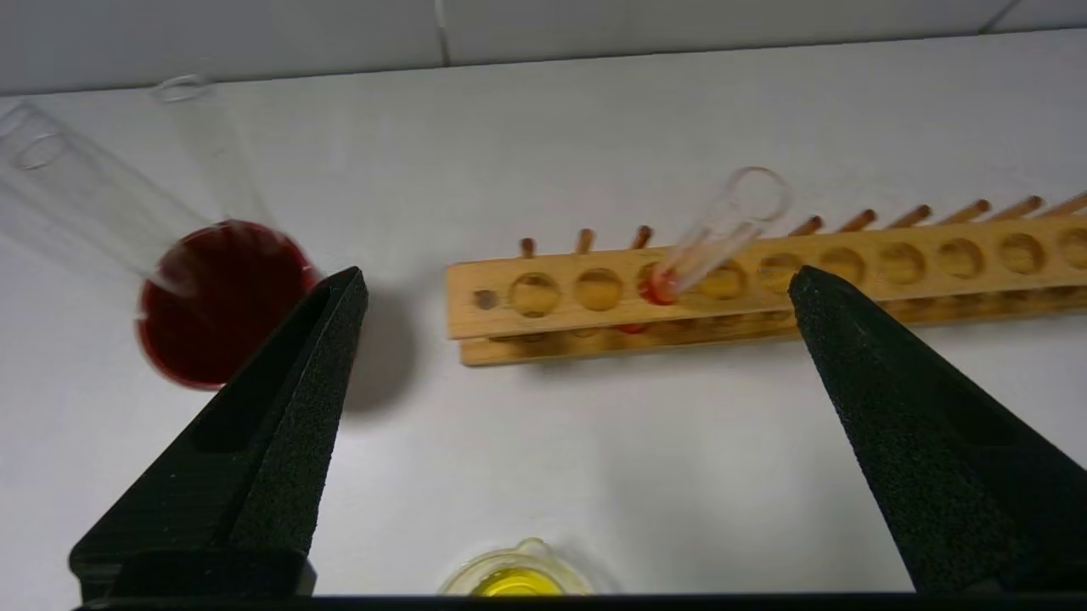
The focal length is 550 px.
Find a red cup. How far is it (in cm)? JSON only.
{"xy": [243, 274], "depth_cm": 28.8}
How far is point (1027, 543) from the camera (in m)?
0.06
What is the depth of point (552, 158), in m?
0.39
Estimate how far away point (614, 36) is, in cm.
39.6
